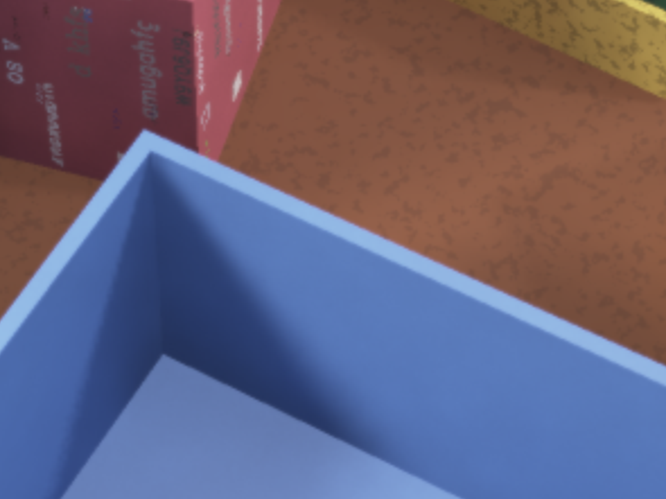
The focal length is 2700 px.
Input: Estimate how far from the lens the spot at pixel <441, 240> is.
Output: 21.6 inches
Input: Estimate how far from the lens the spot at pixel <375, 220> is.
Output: 21.7 inches
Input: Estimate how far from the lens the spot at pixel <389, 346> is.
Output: 19.0 inches
